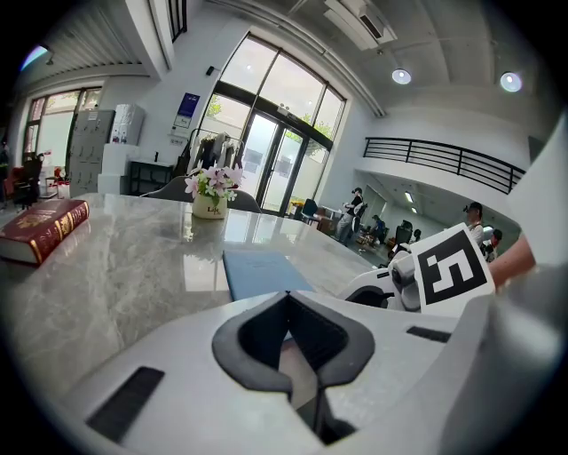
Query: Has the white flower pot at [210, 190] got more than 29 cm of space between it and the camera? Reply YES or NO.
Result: YES
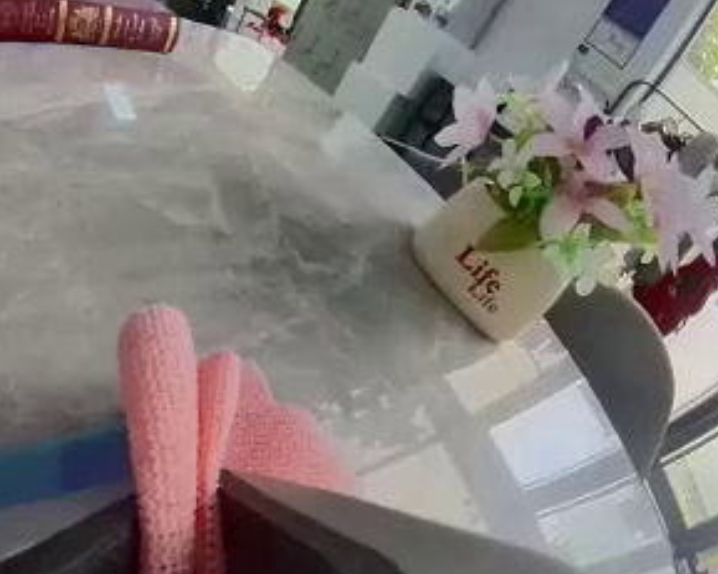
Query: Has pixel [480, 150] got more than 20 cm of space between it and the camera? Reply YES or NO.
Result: YES
